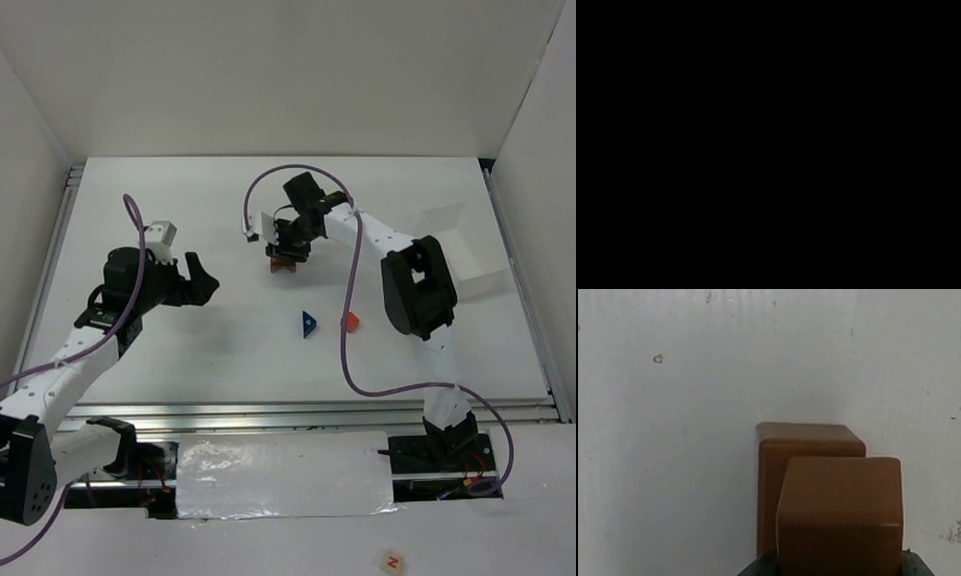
Point 925,555 is at a depth of 18.9 centimetres.
The actual distance between point 842,498 and point 811,569 is close to 1.8 centimetres.
The brown block located at 839,547 is at a depth of 12.5 centimetres.
The vector from point 925,555 to the brown block located at 839,547 has a length of 7.7 centimetres.
